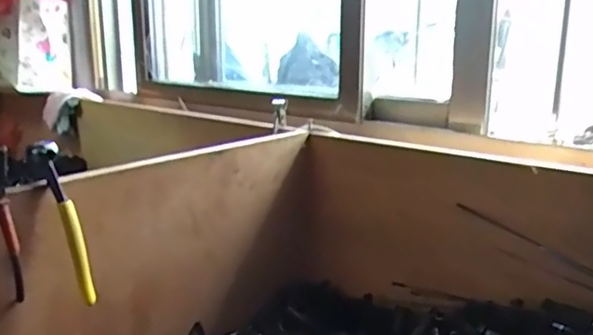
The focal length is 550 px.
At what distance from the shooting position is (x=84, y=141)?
1.36 meters

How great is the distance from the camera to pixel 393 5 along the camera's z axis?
940 millimetres

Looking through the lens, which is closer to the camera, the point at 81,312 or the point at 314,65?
the point at 81,312

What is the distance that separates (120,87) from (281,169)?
3.208ft

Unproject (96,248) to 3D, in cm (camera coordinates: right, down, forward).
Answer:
(-21.4, 8.7, 58.4)

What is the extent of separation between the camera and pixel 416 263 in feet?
2.56

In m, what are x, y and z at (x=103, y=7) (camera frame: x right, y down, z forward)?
(-0.528, -0.438, 1.495)

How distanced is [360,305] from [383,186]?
18.1 cm

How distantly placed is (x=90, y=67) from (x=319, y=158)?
95.4 cm

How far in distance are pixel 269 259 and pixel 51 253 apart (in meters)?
0.35

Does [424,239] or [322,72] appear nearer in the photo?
[424,239]

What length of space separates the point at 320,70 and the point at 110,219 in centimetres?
54.7

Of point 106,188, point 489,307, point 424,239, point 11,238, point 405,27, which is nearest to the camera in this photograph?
point 11,238

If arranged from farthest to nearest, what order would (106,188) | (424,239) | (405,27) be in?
(405,27) → (424,239) → (106,188)

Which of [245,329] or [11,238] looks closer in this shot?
[11,238]

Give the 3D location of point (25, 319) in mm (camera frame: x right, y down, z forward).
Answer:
(-274, 154, 554)

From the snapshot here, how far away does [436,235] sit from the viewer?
2.503 ft

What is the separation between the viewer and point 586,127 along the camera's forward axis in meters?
0.87

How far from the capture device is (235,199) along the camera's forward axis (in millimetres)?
766

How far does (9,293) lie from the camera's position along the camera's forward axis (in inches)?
20.81

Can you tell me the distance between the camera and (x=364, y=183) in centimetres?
81.9

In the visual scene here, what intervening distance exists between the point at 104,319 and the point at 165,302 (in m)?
0.08

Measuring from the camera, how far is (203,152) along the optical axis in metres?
0.71
